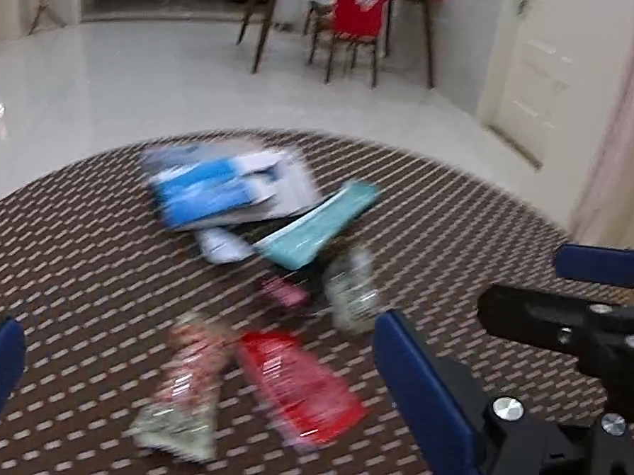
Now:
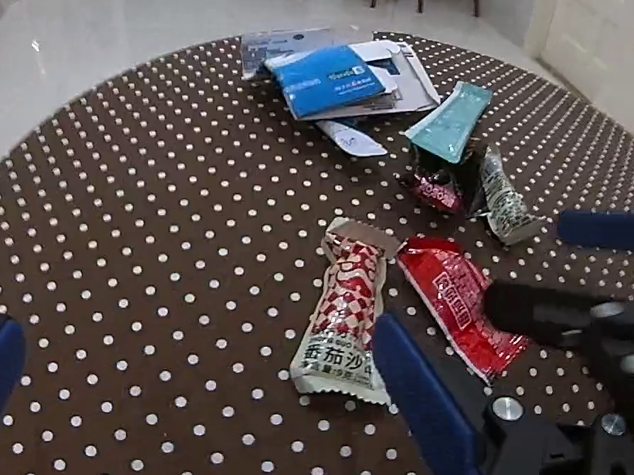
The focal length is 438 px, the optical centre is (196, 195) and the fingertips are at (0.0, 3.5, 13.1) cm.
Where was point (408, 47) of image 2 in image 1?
[295, 153]
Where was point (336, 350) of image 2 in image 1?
[169, 416]
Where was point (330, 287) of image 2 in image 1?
[175, 368]
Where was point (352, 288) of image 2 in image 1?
[193, 370]
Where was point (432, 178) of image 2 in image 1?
[287, 278]
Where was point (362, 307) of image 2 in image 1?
[199, 385]
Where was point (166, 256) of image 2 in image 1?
[58, 337]
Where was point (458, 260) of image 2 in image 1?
[290, 350]
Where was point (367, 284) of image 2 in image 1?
[206, 367]
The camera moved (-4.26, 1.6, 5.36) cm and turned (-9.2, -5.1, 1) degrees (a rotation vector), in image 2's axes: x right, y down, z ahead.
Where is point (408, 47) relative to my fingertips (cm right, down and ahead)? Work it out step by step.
In image 1: (295, 153)
Lens distortion: too large to triangulate
Estimated depth ≈ 26.0 cm
Right of the camera ≈ 14.4 cm
Down from the camera ≈ -10.0 cm
Offset = (right, down, depth) - fingertips = (14.4, -10.0, 26.0) - (0.0, 3.5, 13.1) = (14.4, -13.5, 12.9) cm
Would the fingertips close on that exact spot? no
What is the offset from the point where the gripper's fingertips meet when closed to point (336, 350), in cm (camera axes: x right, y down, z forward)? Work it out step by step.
In image 1: (169, 416)
Lens distortion: too large to triangulate
Estimated depth ≈ 13.8 cm
Right of the camera ≈ 4.8 cm
Down from the camera ≈ 5.3 cm
Offset = (right, down, depth) - fingertips = (4.8, 5.3, 13.8) - (0.0, 3.5, 13.1) = (4.8, 1.8, 0.7) cm
Would the fingertips close on that exact spot? no
